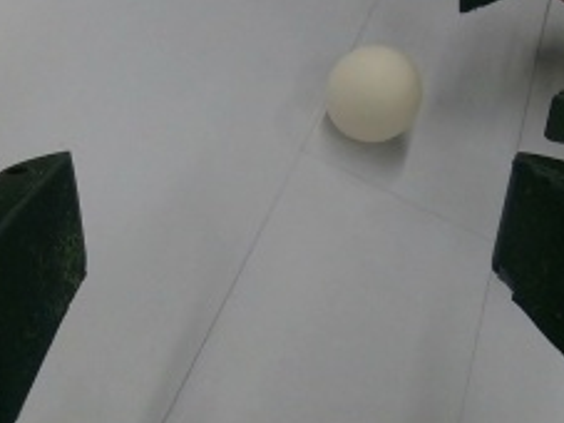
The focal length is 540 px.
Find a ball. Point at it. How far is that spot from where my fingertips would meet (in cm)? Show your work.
Where the fingertips would meet: at (279, 208), depth ≈ 10.8 cm
Ball: at (373, 90), depth ≈ 21.3 cm
Forward = object depth - fingertip depth = 21.3 - 10.8 = 10.5 cm
Right of the fingertips ≈ 4.2 cm
Down from the fingertips ≈ -5.1 cm
Total distance = √(forward² + right² + down²) = √(10.5² + 4.2² + (-5.1)²) = 12.4 cm
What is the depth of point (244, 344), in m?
0.186
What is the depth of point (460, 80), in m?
0.278
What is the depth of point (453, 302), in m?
0.211
